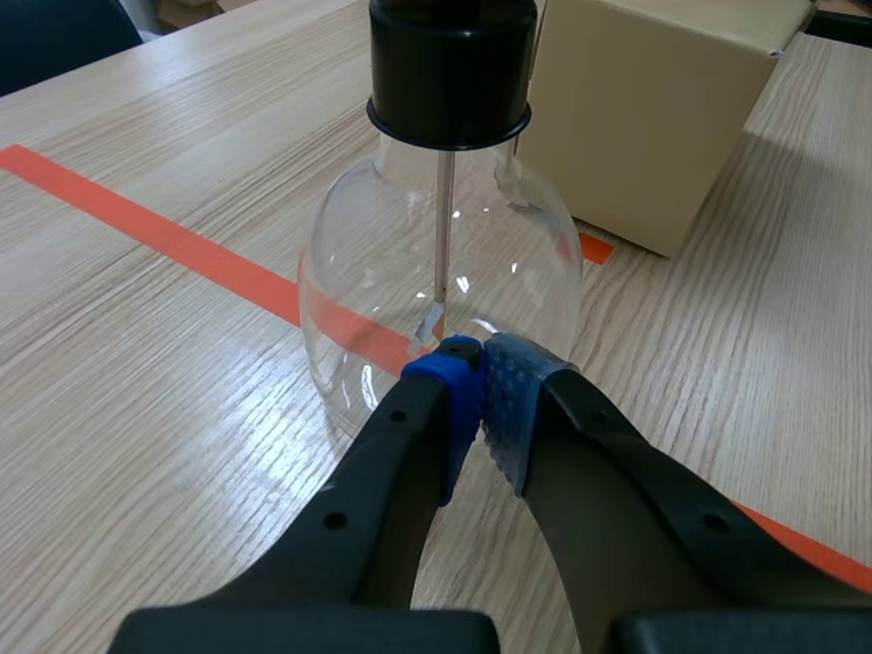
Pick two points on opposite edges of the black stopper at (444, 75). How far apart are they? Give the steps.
True size ≈ 3.5 cm
Edge pixels: (372, 75), (530, 75)
Size in the image = 530 - 372 = 158 px
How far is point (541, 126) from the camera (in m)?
0.26
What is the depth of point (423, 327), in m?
0.14
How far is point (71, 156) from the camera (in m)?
0.30
